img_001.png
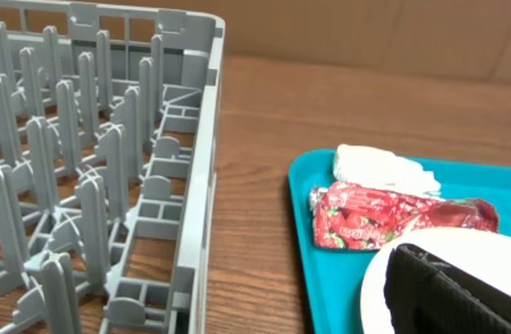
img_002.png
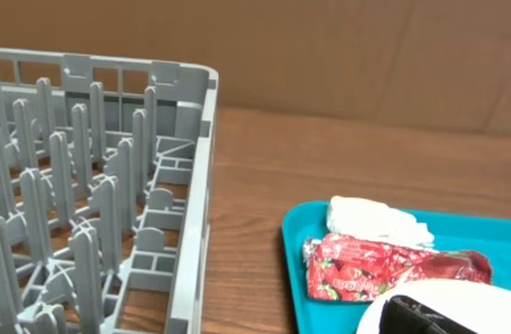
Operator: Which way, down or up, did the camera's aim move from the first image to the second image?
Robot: up
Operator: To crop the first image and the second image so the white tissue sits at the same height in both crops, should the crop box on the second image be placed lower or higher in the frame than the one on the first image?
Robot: lower
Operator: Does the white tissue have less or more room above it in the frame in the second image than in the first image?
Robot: more
